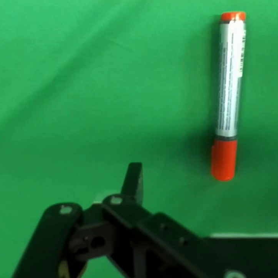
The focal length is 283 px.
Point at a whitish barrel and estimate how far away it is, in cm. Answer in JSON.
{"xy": [231, 58], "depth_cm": 20.0}
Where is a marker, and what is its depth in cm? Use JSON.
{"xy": [228, 81], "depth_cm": 20.5}
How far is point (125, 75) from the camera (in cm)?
22.1
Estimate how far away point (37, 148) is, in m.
0.242
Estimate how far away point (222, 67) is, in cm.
20.4
